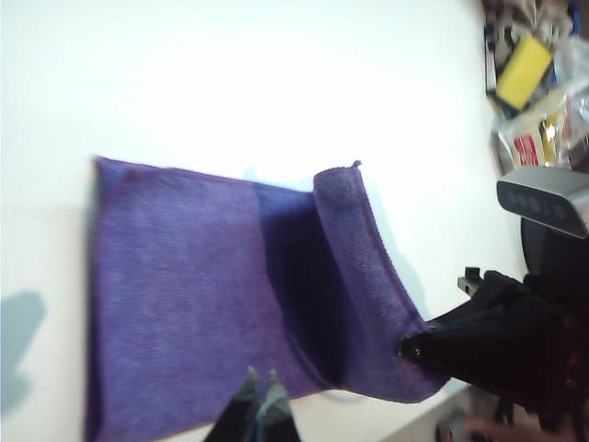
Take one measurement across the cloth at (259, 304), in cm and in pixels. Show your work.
Physical size ≈ 17.2 cm
Edge pixels: (92, 299), (415, 310)
Apparent size = √((415 - 92)² + (310 - 299)²) = 323 px
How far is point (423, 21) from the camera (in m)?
0.57
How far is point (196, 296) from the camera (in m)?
0.24
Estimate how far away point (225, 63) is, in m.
0.29
